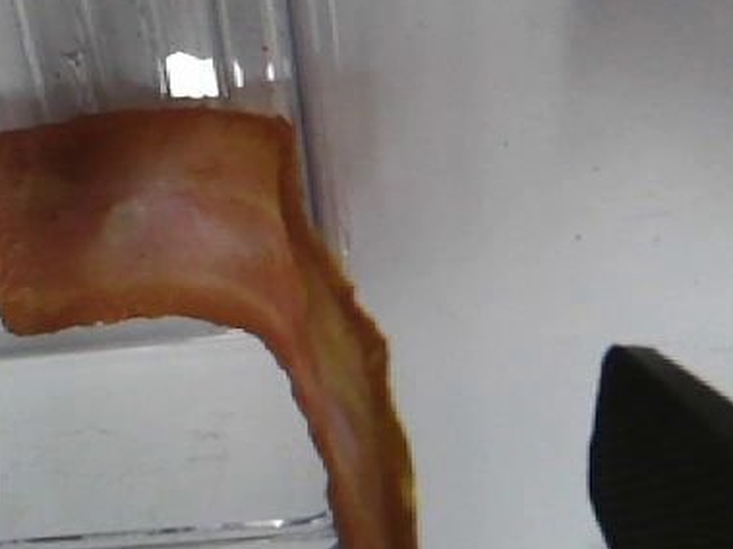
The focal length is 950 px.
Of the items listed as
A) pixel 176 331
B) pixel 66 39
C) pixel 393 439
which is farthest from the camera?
pixel 176 331

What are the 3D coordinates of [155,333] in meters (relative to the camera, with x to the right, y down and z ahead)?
(-0.042, 0.012, 0.189)

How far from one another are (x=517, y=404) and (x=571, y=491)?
0.026 meters

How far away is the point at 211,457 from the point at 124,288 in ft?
0.160

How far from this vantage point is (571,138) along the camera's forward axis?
0.174 metres

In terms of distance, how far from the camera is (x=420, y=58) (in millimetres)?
165

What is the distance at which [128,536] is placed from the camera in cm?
21.7

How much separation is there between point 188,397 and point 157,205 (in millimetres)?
49

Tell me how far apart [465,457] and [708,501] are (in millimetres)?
113

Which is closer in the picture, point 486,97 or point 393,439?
point 393,439

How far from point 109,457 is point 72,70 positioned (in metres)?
0.087

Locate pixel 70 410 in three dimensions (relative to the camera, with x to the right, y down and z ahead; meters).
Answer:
(-0.062, 0.028, 0.200)

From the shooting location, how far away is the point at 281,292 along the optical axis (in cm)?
16.9

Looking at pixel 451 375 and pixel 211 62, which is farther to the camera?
pixel 451 375

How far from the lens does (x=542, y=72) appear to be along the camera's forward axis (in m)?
0.167

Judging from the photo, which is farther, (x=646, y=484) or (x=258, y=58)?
(x=258, y=58)

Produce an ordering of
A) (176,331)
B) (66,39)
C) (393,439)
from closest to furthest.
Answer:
(393,439) < (66,39) < (176,331)

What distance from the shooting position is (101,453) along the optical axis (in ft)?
0.675

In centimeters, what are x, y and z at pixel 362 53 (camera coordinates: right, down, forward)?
(-0.1, -3.9, 16.4)

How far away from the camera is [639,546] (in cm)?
11.5

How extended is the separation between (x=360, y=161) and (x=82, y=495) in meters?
0.099

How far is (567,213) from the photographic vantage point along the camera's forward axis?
0.182m

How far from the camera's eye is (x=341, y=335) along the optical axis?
0.109 m
